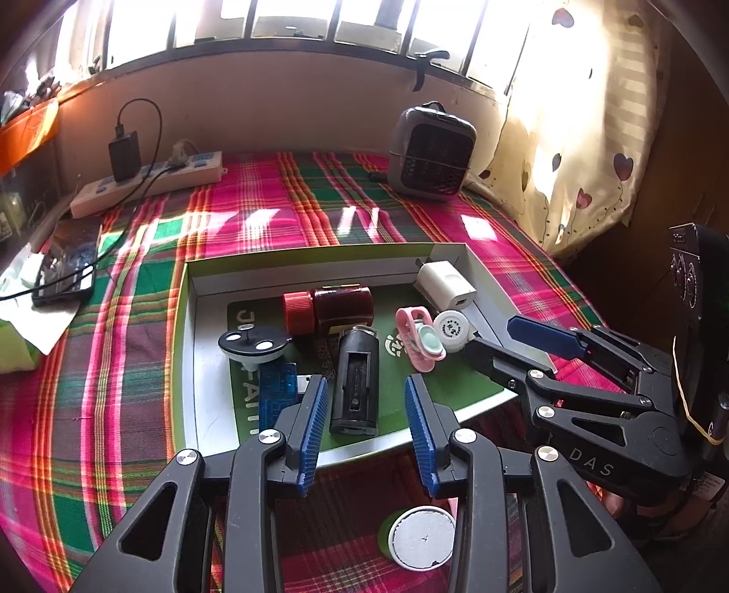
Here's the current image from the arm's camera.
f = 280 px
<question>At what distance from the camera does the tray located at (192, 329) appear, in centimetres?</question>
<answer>16.8</answer>
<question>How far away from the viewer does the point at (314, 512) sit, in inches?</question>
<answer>4.7</answer>
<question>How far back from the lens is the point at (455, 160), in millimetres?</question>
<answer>342</answer>
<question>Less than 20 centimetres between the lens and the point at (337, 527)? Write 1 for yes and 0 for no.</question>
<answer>1</answer>
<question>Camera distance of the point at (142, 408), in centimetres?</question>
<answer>12.8</answer>
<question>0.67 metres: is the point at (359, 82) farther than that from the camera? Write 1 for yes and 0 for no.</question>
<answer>0</answer>
